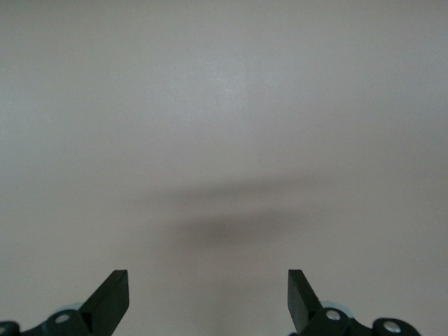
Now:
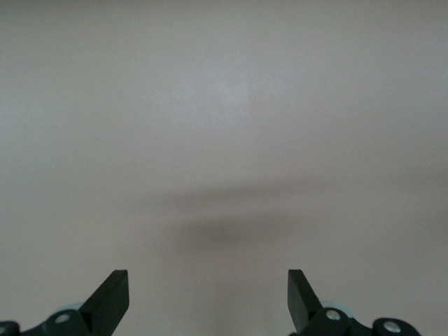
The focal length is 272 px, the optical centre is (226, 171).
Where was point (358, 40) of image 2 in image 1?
[362, 26]
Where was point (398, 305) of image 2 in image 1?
[404, 305]
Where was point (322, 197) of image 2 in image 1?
[324, 193]
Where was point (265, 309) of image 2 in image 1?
[265, 309]
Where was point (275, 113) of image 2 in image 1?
[274, 105]
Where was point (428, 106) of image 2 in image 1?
[437, 95]
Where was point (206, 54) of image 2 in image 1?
[201, 42]
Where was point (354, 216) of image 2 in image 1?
[358, 212]
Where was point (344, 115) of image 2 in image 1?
[348, 106]
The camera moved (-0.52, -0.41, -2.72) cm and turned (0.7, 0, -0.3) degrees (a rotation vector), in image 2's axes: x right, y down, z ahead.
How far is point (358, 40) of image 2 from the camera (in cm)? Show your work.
In image 1: (362, 26)
Lens distortion: small
Corrected for the turn = (362, 26) rotated by (-0.7, 0, 0.3) degrees = (362, 31)
Disparity in y = 31 - 40 = -9 px, too small to triangulate
Depth by eye ~ 51.9 cm
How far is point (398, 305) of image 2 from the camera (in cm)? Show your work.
In image 1: (404, 305)
Lens distortion: small
Corrected for the turn = (404, 305) rotated by (-0.7, 0, 0.3) degrees = (404, 310)
Disparity in x = 404 - 398 = 6 px, too small to triangulate
Depth by eye ~ 59.8 cm
